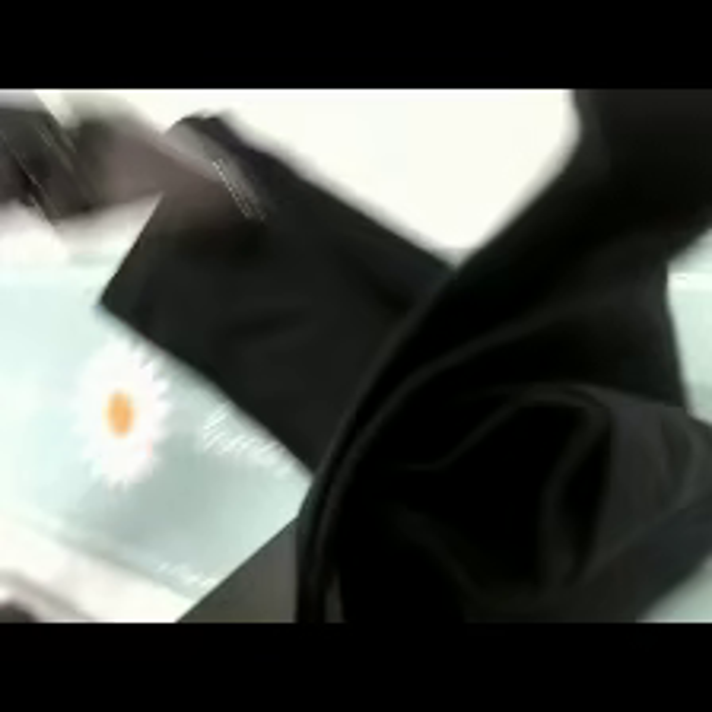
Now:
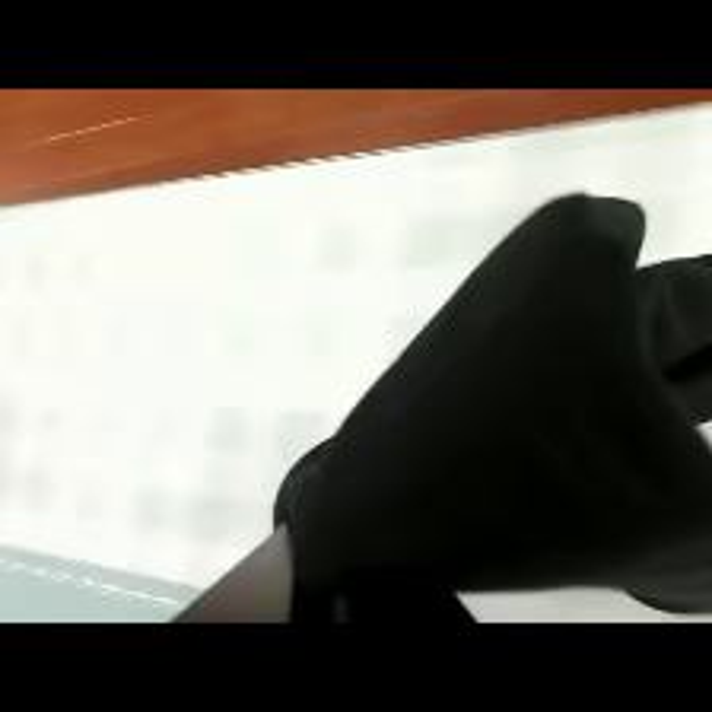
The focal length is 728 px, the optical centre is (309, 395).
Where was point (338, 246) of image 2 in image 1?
out of view
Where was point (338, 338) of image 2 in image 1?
out of view
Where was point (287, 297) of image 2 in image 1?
out of view
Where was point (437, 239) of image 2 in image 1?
out of view
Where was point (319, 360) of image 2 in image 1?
out of view
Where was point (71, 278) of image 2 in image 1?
out of view
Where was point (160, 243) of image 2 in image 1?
out of view
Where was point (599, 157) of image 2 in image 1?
out of view
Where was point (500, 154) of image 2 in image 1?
out of view
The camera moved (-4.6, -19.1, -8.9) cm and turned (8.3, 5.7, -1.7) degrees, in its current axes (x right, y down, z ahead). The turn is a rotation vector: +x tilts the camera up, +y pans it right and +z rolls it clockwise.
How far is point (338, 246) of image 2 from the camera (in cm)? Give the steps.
Same point in image 1: out of view, so can't triangulate
Depth ≈ 61.6 cm
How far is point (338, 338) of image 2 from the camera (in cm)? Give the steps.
Same point in image 1: out of view, so can't triangulate
Depth ≈ 60.3 cm
